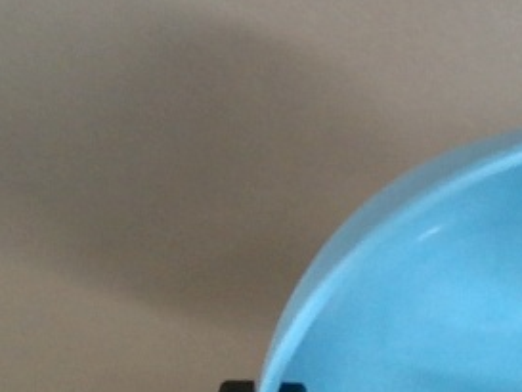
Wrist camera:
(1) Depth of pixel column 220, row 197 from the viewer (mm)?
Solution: 350mm
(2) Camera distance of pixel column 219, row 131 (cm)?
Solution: 34.2cm
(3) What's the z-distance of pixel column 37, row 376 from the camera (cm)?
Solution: 38.3cm
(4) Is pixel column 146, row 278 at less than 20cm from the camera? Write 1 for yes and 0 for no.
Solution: 0
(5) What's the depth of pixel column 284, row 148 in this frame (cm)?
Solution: 34.2cm
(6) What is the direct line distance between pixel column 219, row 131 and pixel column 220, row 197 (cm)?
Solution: 3.2cm
